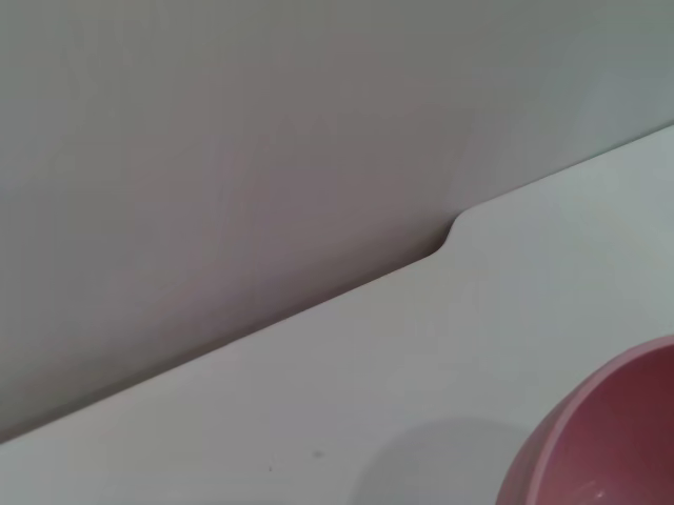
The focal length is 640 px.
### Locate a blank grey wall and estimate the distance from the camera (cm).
(264, 126), 30.0 cm

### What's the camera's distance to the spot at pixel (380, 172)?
37.3 cm.

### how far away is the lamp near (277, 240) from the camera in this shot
Not in frame.

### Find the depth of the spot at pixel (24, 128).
23.5 cm.

